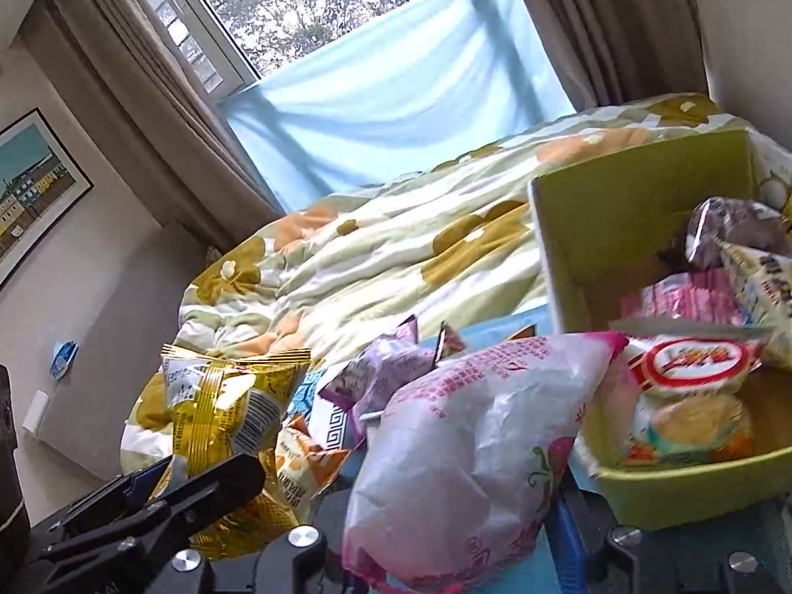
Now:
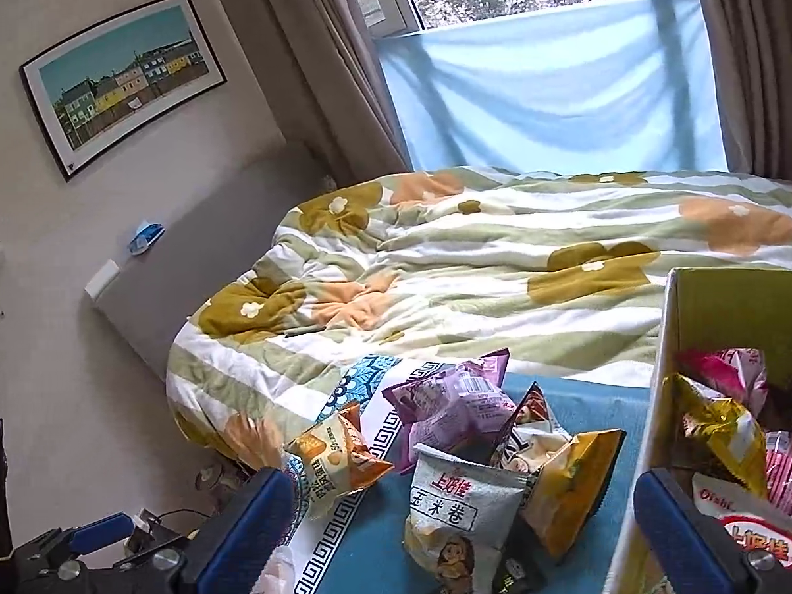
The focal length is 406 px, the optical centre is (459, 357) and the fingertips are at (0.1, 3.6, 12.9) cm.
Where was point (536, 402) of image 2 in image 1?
[450, 337]
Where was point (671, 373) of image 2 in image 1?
[560, 264]
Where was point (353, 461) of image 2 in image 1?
[312, 460]
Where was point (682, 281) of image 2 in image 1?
[540, 187]
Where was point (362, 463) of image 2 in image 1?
[321, 459]
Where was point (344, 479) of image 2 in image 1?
[311, 480]
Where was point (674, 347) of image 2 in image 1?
[554, 242]
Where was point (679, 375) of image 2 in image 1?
[569, 267]
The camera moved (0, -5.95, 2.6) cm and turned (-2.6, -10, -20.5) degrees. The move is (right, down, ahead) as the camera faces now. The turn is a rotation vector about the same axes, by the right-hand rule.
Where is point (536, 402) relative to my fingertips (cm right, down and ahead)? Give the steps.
In image 1: (450, 337)
Lens distortion: small
Corrected for the turn = (450, 337) rotated by (2.6, 10, 20.5) degrees = (531, 329)
Parallax in y = 329 − 402 = -73 px
Pixels from centre = 329 − 357 = -28 px
Depth = (focal length × move down − pixels from centre × move ahead) / parallax = (406 × (-5.95) − (-28) × 2.6) / (-73) = (-2415.7 − (-72.8)) / (-73) = -2342.9 / (-73) = 32.1 cm
Right of the camera = (x − centre x) × depth / focal length = (536 − 459) × 32.1 / 406 = 6.1 cm
Down from the camera = (y − centre y) × depth / focal length = (402 − 357) × 32.1 / 406 = 3.6 cm
From the fingertips = (right, down, depth) − fingertips = (6.1, 3.6, 32.1) − (0.1, 3.6, 12.9) = (6.0, 0.0, 19.2) cm
Between the fingers? no
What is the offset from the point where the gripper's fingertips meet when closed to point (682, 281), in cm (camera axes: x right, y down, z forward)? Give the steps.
In image 1: (540, 187)
Lens distortion: noticeable, but triangulation still works here
Corrected for the turn = (540, 187) rotated by (2.6, 10, 20.5) degrees = (682, 209)
Parallax in y = 209 − 281 = -72 px
Pixels from centre = 209 − 357 = -148 px
Depth = (focal length × move down − pixels from centre × move ahead) / parallax = (406 × (-5.95) − (-148) × 2.6) / (-72) = (-2415.7 − (-384.8)) / (-72) = -2030.9 / (-72) = 28.2 cm
Right of the camera ≈ 17.6 cm
Down from the camera ≈ -6.0 cm
From the fingertips = (right, down, depth) − fingertips = (17.6, -6.0, 28.2) − (0.1, 3.6, 12.9) = (17.5, -9.6, 15.3) cm
Between the fingers? no
